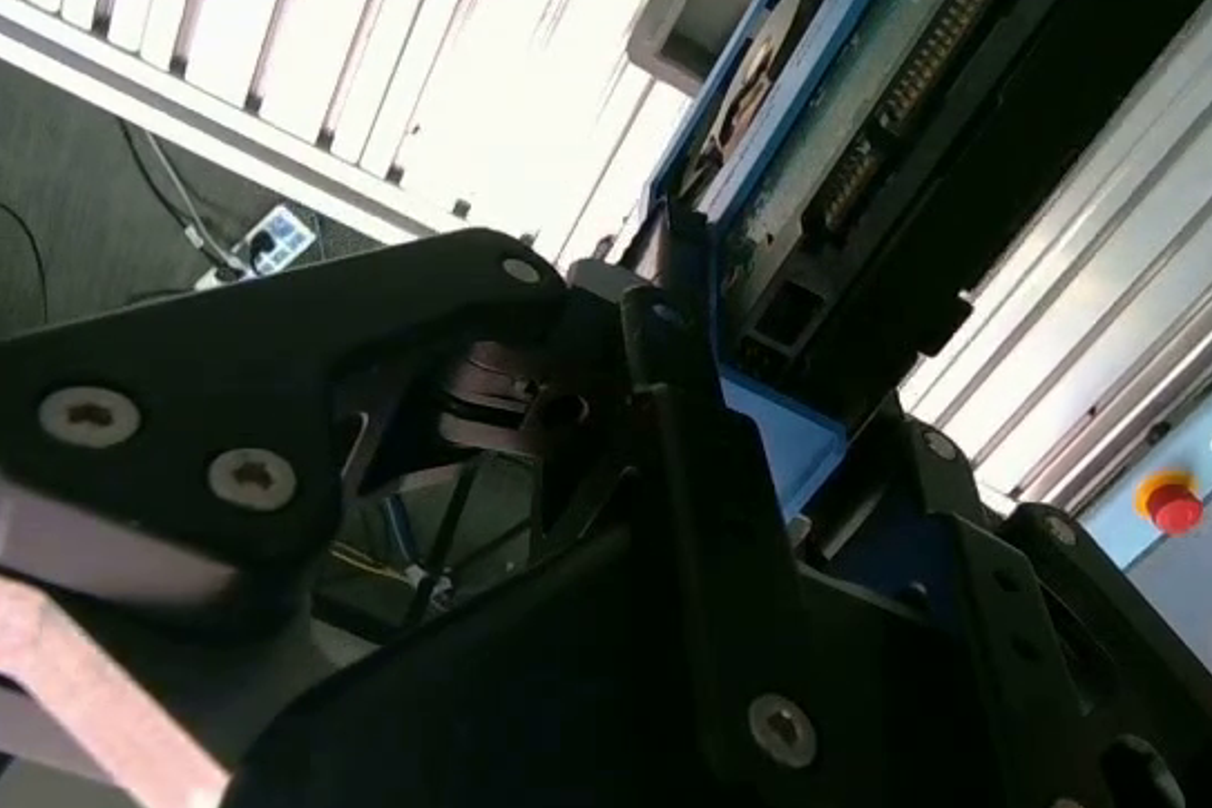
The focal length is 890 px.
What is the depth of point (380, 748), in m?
0.06
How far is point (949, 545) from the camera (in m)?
0.10
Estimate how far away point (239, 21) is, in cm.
44.8
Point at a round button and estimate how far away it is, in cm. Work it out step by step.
Position in the image: (1172, 505)
Edges: (1156, 489), (1193, 527)
Size in the image = √((1193 - 1156)² + (527 - 489)²) = 53 px
Real size ≈ 3.1 cm
Depth = focal length · real size / size in the image = 890 · 3.1 / 53 = 52.1 cm
